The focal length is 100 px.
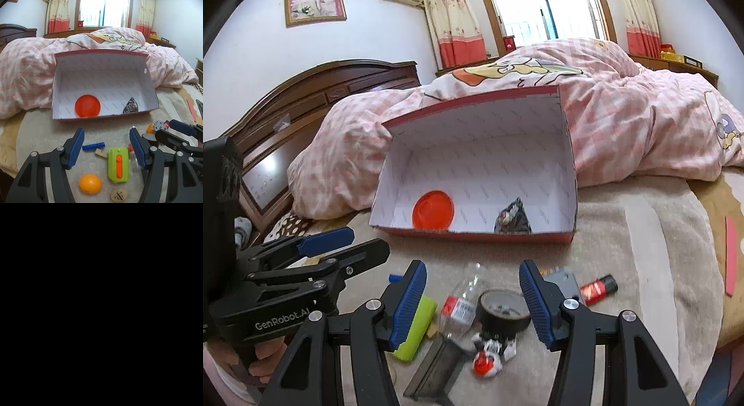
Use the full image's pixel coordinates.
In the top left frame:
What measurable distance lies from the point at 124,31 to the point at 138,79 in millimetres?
434

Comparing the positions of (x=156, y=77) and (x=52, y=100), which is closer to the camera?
(x=52, y=100)

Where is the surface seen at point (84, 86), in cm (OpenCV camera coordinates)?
(-5.1, -4.5, 28.4)

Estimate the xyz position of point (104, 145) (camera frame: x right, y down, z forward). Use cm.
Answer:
(0.5, 9.3, 18.9)

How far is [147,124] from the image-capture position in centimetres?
24.6

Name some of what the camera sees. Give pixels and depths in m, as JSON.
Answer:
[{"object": "orange lid", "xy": [87, 105], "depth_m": 0.242}]

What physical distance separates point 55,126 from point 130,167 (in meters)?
0.209

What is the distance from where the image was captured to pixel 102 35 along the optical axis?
0.317 metres

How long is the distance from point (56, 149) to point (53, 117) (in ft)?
0.479

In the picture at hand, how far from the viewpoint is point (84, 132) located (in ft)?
0.739

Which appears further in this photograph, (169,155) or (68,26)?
(68,26)

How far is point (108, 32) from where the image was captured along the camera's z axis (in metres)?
0.474

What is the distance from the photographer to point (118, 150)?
0.163 metres

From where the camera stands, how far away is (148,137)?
189 millimetres

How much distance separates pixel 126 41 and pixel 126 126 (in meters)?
0.345

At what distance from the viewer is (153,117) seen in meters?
0.268

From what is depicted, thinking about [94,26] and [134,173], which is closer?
[134,173]

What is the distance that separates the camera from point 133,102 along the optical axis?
24.8cm
